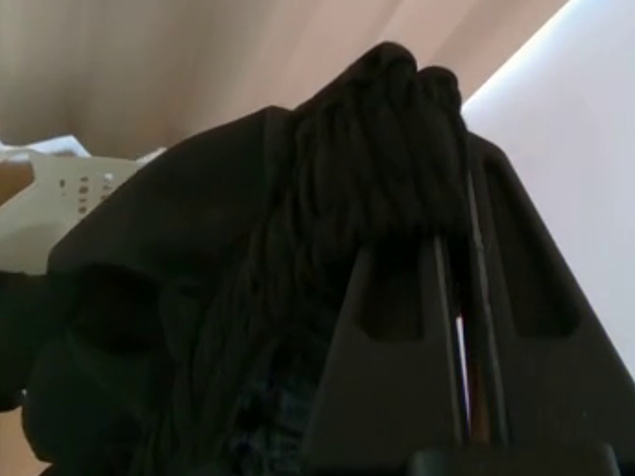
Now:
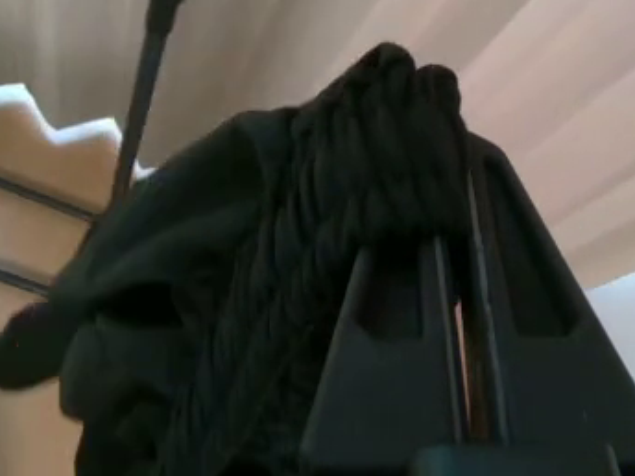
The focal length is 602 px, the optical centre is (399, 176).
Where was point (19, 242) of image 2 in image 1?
out of view
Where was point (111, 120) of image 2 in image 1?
out of view
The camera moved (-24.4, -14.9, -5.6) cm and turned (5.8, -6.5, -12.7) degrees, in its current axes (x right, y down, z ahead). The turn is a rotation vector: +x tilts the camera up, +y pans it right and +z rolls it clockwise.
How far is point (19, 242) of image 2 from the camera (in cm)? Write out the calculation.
Match in image 1: out of view, so can't triangulate
Depth by eye: about 106.6 cm
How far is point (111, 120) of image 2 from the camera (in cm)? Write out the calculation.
Match in image 1: out of view, so can't triangulate
Depth by eye: about 121.6 cm
